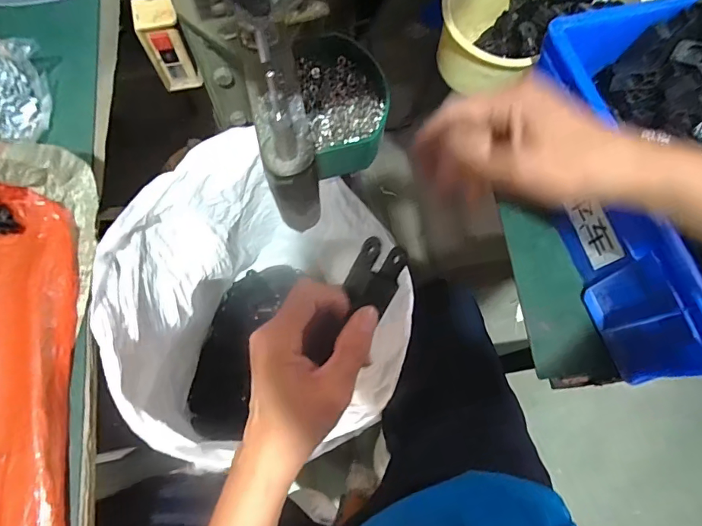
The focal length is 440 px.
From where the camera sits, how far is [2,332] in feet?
1.376

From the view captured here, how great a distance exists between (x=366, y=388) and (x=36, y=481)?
0.987 ft

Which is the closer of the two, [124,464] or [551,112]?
[551,112]

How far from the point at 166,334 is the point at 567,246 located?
0.472m

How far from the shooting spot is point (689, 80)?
16.34 inches

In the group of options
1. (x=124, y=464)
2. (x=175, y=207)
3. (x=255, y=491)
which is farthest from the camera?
(x=124, y=464)

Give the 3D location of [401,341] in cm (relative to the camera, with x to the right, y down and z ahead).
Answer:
(5.1, 7.9, 44.4)

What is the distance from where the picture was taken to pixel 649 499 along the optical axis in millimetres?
1117

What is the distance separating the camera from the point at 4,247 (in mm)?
443

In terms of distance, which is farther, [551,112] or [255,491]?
[255,491]

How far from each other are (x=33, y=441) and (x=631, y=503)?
1306mm

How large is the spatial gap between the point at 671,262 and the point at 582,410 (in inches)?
39.46

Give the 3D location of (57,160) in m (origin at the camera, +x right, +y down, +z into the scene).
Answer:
(-0.276, -0.097, 0.413)

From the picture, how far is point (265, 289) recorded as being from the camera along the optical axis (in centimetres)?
87.3

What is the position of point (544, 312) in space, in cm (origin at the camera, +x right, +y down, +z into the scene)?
(20.6, 5.2, 46.9)

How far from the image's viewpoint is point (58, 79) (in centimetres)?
48.5

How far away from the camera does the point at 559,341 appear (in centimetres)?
46.0

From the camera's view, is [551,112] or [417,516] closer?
[551,112]

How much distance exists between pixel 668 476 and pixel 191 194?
53.53 inches

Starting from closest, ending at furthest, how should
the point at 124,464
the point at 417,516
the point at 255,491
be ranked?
the point at 255,491, the point at 417,516, the point at 124,464

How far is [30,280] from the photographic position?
0.423m

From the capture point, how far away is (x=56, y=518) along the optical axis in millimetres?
380

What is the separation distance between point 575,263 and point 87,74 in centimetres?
58.2
